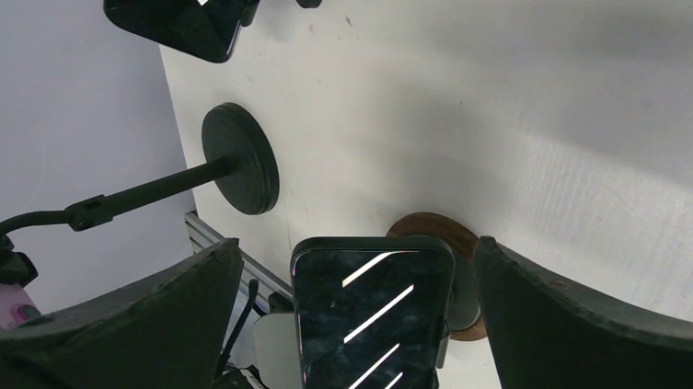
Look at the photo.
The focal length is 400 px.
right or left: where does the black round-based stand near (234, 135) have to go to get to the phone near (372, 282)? right
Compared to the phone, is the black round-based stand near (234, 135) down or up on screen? up
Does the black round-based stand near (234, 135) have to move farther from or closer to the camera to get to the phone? closer
